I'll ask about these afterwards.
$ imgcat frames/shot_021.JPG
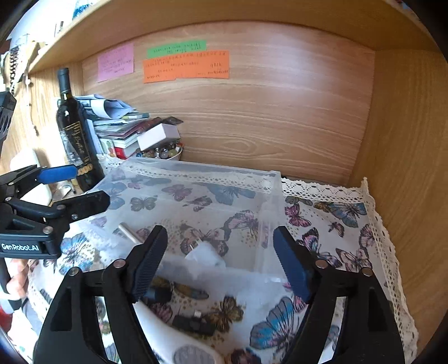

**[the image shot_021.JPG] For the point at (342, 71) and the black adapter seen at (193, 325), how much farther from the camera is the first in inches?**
approx. 3.4 in

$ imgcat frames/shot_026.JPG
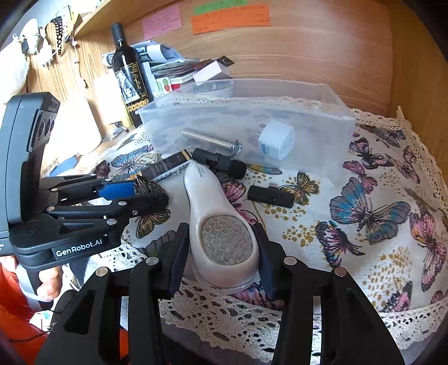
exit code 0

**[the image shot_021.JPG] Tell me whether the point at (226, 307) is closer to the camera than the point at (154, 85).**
yep

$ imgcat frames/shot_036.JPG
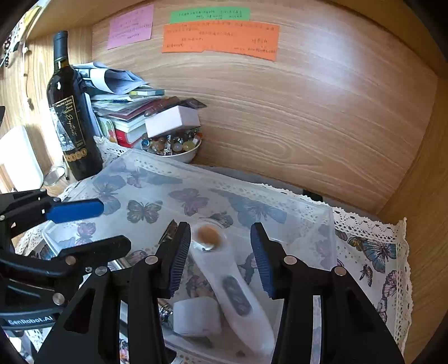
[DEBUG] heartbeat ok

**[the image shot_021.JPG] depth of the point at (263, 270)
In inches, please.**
approx. 7.5 in

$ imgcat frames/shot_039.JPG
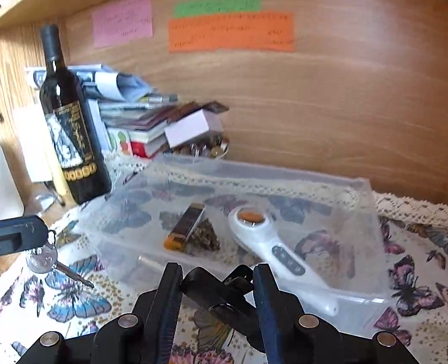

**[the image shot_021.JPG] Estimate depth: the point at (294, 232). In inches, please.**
approx. 9.3 in

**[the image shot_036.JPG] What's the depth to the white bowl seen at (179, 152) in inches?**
approx. 10.6 in

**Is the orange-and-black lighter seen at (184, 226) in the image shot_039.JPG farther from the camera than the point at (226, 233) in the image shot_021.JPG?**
yep

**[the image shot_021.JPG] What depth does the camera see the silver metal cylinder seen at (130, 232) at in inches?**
approx. 8.8 in

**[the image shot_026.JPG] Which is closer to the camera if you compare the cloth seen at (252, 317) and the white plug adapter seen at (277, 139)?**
the cloth

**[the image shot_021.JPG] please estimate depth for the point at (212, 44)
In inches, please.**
approx. 10.2 in

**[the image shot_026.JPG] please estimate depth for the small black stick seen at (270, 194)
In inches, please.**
approx. 6.1 in

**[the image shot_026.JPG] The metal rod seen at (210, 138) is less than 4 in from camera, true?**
nope

